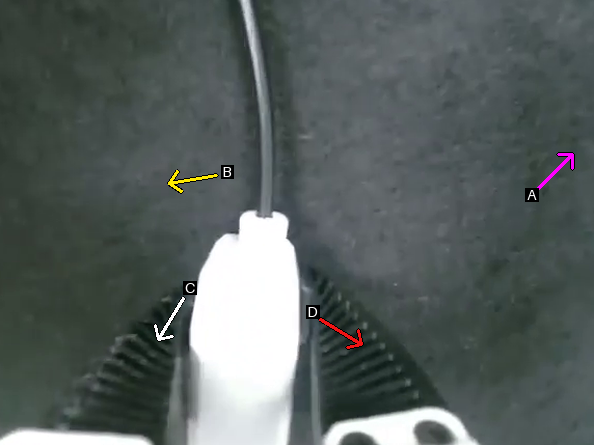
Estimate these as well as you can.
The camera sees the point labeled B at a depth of 11 centimetres.
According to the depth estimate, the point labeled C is 10 centimetres from the camera.
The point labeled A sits 11 centimetres from the camera.
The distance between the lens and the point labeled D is 10 centimetres.
